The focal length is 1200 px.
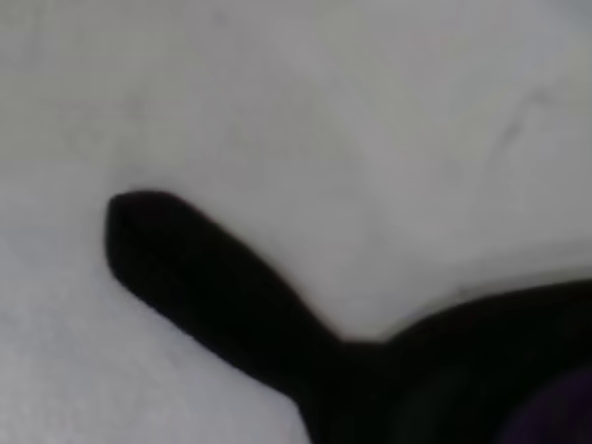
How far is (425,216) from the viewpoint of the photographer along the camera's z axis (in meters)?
0.246

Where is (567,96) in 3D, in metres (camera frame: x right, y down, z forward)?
(0.056, -0.026, 0.249)

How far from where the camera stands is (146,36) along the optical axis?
0.786 ft

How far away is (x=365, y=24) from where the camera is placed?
0.244 meters

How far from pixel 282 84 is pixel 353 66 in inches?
0.60

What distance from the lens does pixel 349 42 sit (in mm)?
244

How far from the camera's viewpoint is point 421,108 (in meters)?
0.247

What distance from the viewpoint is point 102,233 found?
243 millimetres

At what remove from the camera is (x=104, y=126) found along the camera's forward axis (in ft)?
0.789

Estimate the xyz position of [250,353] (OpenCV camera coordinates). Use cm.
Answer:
(-0.9, 2.6, 24.4)

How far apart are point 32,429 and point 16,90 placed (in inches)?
2.65

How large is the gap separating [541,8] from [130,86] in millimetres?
86

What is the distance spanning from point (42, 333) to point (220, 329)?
0.035 m

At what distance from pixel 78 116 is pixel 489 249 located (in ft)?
0.286

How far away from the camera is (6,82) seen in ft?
0.782

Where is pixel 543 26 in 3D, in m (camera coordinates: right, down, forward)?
(0.051, -0.041, 0.248)

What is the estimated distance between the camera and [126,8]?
238mm
